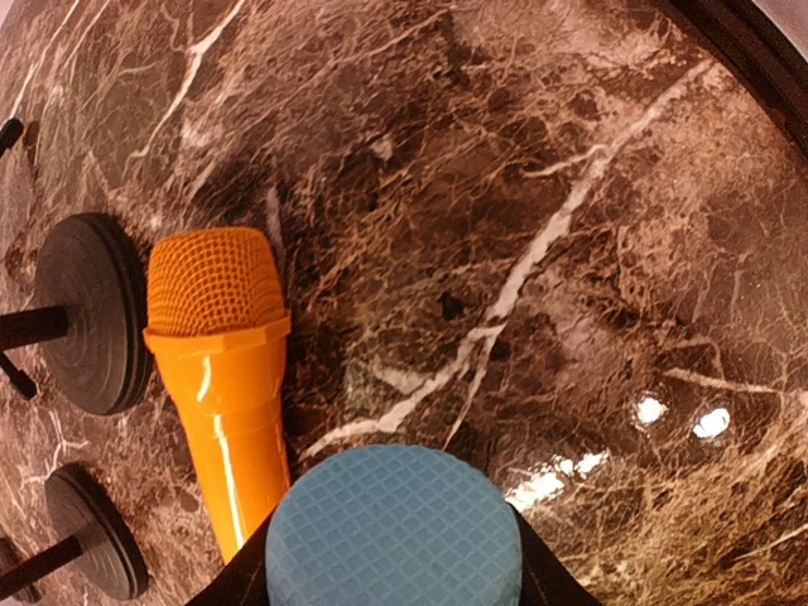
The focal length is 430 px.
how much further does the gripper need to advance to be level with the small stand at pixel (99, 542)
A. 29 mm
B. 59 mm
B. 59 mm
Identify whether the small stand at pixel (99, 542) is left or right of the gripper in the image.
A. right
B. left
B. left
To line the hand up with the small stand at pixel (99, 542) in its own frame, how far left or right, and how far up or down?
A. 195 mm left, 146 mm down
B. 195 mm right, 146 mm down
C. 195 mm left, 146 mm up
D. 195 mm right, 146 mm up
A. 195 mm left, 146 mm down
